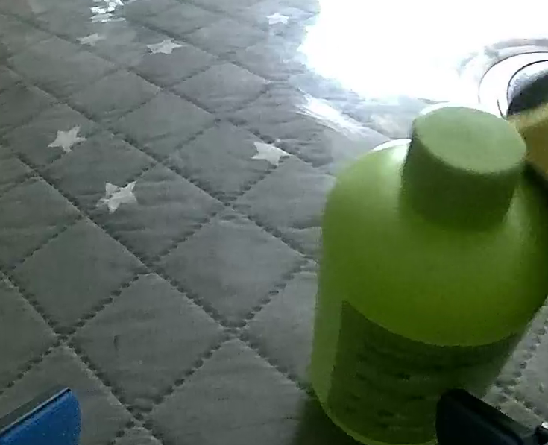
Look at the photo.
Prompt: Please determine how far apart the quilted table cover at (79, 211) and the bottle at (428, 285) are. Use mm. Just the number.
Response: 200

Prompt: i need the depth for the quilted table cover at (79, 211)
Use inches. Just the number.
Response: 10.6

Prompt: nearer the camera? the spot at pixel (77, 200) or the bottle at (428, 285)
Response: bottle at (428, 285)

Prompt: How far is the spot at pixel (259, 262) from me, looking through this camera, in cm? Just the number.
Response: 24.7

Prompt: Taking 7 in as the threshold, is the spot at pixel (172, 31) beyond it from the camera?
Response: Yes.

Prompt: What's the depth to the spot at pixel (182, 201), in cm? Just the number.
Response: 27.4

